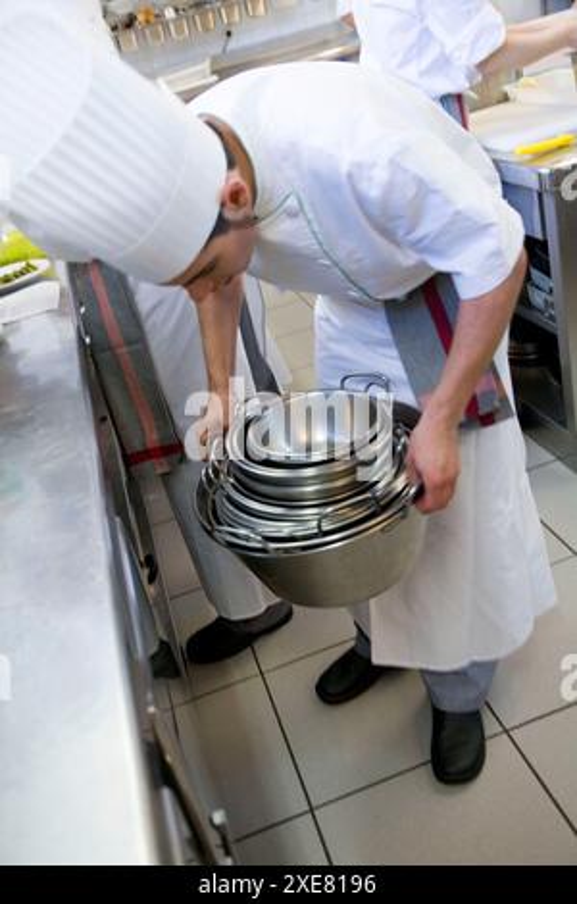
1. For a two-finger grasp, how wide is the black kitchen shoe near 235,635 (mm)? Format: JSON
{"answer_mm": 94}
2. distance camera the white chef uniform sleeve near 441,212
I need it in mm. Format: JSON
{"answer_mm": 1917}
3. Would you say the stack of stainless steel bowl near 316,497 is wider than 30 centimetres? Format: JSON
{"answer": true}
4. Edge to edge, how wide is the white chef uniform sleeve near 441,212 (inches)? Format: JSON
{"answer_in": 7.1}
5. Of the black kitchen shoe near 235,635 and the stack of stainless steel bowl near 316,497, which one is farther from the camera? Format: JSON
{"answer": "black kitchen shoe"}
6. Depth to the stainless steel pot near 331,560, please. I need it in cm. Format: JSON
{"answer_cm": 193.2}
